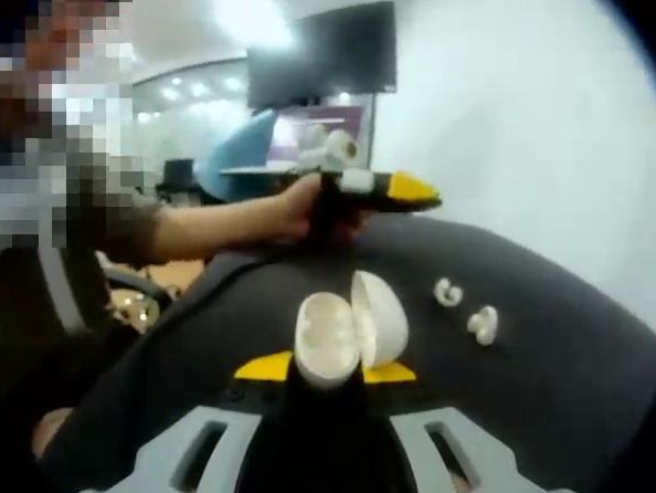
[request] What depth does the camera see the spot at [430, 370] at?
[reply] 11.6 centimetres.
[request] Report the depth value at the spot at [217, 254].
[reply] 27.4 centimetres.
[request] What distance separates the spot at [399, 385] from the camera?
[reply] 7.9 centimetres.
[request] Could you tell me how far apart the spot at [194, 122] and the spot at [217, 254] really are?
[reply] 307.3 centimetres.
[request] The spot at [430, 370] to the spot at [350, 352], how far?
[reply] 6.2 centimetres.
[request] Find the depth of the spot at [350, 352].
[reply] 9.6 centimetres.
